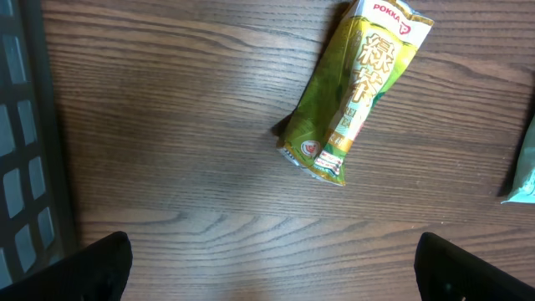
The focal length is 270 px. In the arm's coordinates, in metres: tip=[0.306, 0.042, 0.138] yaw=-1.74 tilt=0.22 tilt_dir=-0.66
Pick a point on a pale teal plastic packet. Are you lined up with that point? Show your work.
Pale teal plastic packet: at (521, 186)
Going straight down, the gripper lands at: (250, 145)
Gap right in the picture ≈ 0.266 m
Gap up in the picture ≈ -0.043 m
Picture right, in the arm's axes = (cos(yaw), sin(yaw)) = (cos(-1.74), sin(-1.74)) = (-0.168, -0.986)
Picture up, in the arm's axes = (-sin(yaw), cos(yaw)) = (0.986, -0.168)
Move = gap right × picture right + gap up × picture up = 0.266 × (-0.168, -0.986) + (-0.043) × (0.986, -0.168) = (-0.087, -0.255) m
Goal = tip + move = (0.306, 0.042) + (-0.087, -0.255) = (0.219, -0.213) m
Length of the move = √((-0.087)² + (-0.255)²) = 0.269 m
Lined up (within 0.02 m)? 0.269 ≥ 0.02, so no
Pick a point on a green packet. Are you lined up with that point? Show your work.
Green packet: at (381, 32)
Going straight down, the gripper lands at: (250, 145)
Gap right in the picture ≈ 0.083 m
Gap up in the picture ≈ 0.086 m
Picture right, in the arm's axes = (cos(yaw), sin(yaw)) = (cos(-1.74), sin(-1.74)) = (-0.168, -0.986)
Picture up, in the arm's axes = (-sin(yaw), cos(yaw)) = (0.986, -0.168)
Move = gap right × picture right + gap up × picture up = 0.083 × (-0.168, -0.986) + 0.086 × (0.986, -0.168) = (0.071, -0.096) m
Goal = tip + move = (0.306, 0.042) + (0.071, -0.096) = (0.377, -0.054) m
Length of the move = √(0.071² + (-0.096)²) = 0.119 m
Lined up (within 0.02 m)? 0.119 ≥ 0.02, so no
